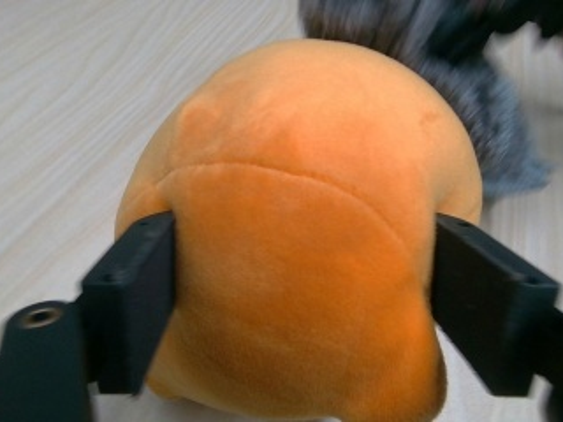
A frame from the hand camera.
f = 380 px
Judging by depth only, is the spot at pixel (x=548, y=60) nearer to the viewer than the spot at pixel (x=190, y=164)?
No
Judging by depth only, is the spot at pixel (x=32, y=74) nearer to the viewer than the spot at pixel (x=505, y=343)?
No
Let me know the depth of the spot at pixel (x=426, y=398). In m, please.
0.077 m
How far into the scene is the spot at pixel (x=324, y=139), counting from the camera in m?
0.077 m
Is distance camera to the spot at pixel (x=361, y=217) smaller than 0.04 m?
No
